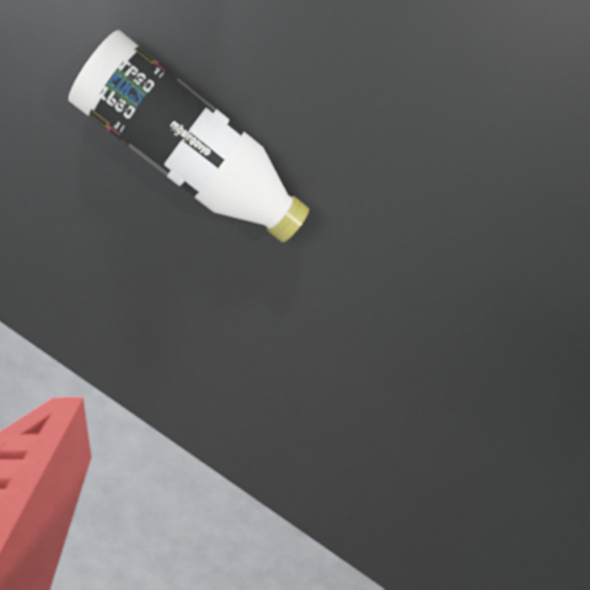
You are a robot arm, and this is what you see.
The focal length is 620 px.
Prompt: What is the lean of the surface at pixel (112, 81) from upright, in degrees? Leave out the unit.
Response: 79

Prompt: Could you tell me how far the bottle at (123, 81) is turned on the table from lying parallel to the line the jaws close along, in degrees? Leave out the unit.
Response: 39

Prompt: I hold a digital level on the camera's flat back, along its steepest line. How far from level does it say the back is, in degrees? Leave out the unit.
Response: 23

